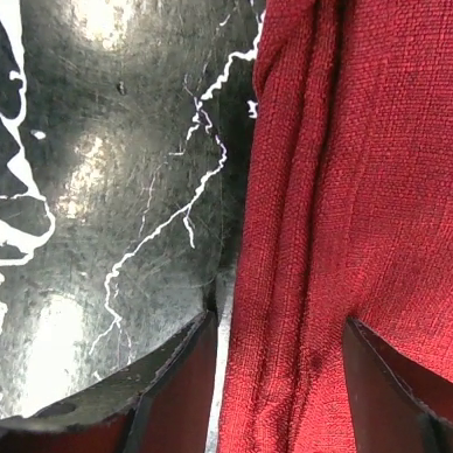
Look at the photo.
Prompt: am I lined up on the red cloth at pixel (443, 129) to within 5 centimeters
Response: no

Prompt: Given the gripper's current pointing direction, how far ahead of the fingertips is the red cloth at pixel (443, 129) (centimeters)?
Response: roughly 2.1 centimeters

